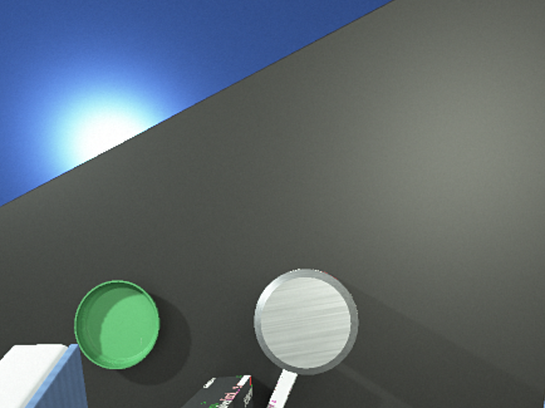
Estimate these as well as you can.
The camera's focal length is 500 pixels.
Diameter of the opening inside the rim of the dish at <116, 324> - 6.4 cm
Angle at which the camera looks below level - 80°
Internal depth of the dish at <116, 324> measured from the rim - 1.0 cm
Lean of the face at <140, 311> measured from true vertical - 90°
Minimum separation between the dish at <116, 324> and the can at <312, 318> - 9.1 cm
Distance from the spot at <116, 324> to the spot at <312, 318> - 20.6 cm
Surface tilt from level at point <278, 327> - 0°
